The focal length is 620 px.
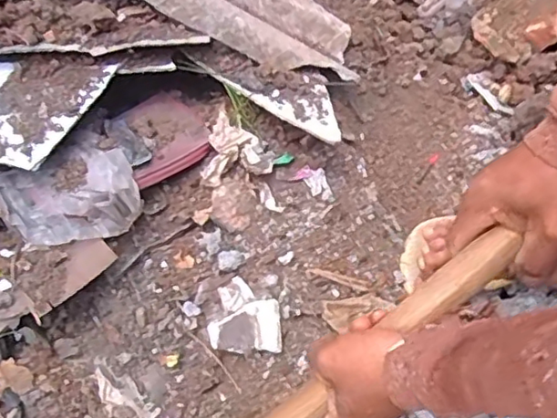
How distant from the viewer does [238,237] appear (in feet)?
2.121

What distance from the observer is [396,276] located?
684 millimetres

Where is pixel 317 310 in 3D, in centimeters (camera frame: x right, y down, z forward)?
(4.0, 10.4, 63.5)

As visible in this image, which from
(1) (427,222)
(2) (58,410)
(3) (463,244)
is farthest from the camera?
(1) (427,222)

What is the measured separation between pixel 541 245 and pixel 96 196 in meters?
0.372

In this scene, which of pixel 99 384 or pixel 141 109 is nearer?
pixel 99 384

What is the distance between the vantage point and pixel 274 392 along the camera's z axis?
602mm

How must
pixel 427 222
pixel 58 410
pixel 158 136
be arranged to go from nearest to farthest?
pixel 58 410
pixel 158 136
pixel 427 222

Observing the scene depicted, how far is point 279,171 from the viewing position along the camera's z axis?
2.181ft

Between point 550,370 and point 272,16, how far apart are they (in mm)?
512

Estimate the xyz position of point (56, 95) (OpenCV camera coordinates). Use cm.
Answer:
(-21.1, -10.7, 58.2)

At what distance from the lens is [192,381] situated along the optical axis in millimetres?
588

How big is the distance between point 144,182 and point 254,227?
12.6 cm

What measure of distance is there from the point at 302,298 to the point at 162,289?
0.141 m

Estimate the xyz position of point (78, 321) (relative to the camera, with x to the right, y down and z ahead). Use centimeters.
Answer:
(-19.6, 11.1, 59.7)

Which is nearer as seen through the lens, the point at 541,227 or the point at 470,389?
the point at 470,389

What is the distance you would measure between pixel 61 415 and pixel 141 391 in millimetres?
74

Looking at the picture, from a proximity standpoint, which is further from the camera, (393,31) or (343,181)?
(393,31)

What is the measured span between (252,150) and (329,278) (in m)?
0.156

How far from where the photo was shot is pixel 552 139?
0.370 metres

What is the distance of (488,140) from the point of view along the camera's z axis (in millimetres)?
831

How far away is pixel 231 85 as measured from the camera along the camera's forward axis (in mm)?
650

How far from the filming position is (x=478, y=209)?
0.402 m
